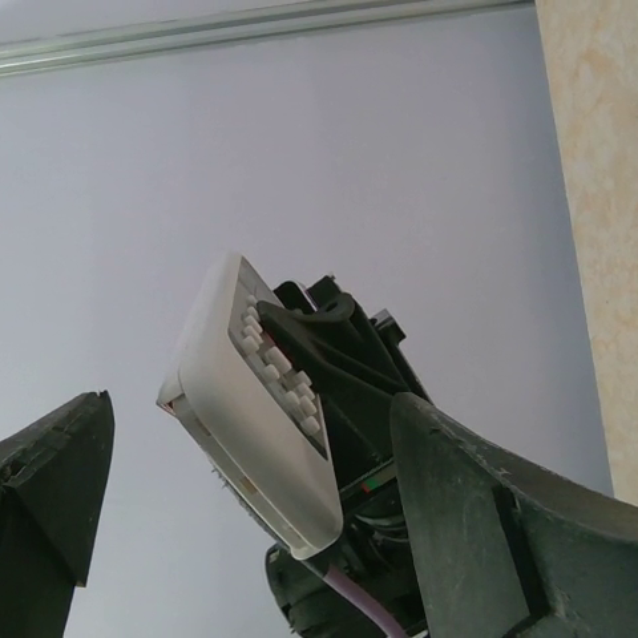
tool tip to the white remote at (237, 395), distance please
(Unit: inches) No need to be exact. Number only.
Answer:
1
